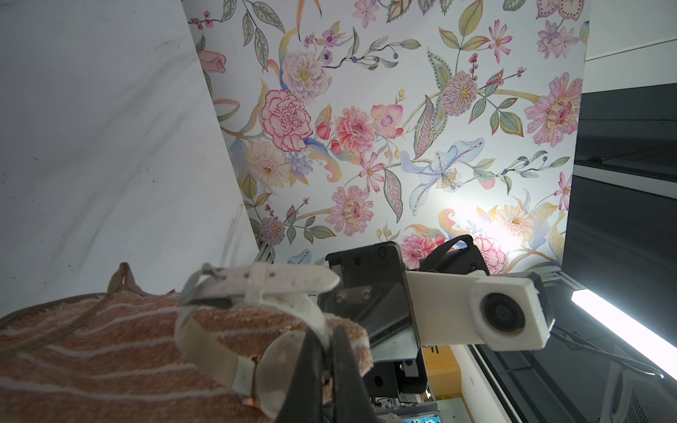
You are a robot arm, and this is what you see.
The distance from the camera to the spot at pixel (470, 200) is 0.71 m.
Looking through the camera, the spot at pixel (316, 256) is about 0.76 m away.
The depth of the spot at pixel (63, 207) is 0.23 m.
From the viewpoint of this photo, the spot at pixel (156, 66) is 0.39 m away.
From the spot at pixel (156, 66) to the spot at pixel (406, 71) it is 0.54 m.
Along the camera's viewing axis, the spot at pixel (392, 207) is 0.72 m out.
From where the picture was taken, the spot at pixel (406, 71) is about 0.61 m away.
